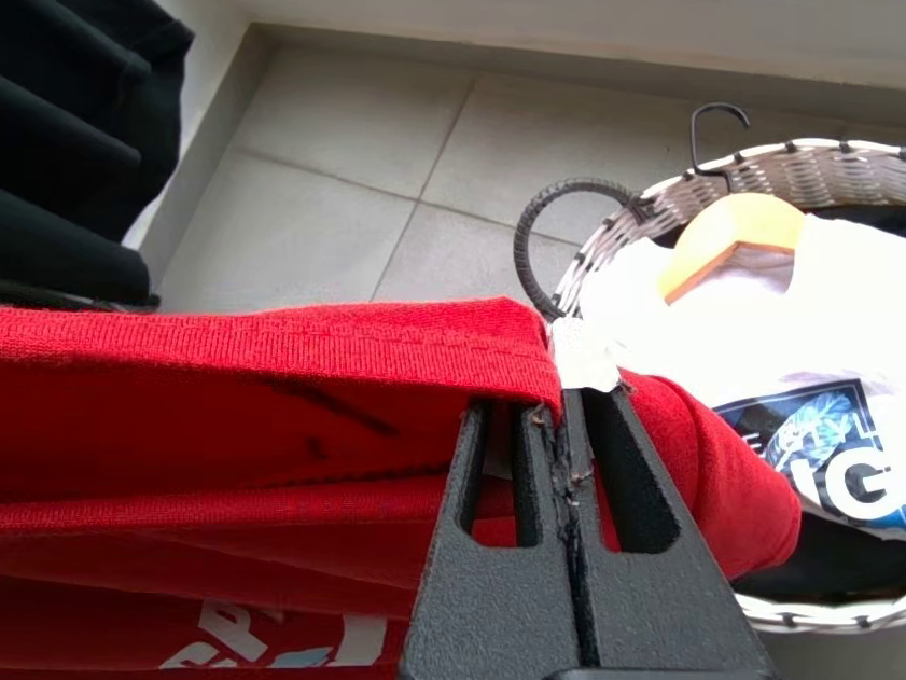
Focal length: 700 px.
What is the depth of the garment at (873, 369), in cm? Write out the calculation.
Physical size ~ 21.3 cm
Opposite edges: (873, 229), (875, 533)
Size in pixels = sqrt((875 - 873)**2 + (533 - 229)**2) = 304 px
Distance = focal length * physical size / size in pixels = 700 * 21.3 / 304 = 49.0 cm
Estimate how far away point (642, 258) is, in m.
0.62
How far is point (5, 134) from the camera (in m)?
0.56
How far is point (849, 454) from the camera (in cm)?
46.2
